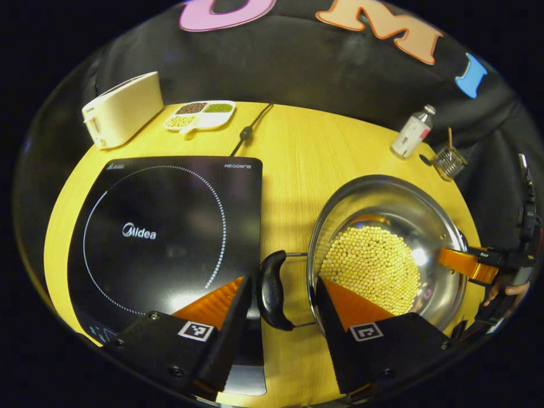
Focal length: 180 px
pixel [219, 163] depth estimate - 22 cm
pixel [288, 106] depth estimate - 44 cm
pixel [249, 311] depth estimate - 12 cm
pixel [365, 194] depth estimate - 19 cm
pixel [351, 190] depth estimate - 17 cm
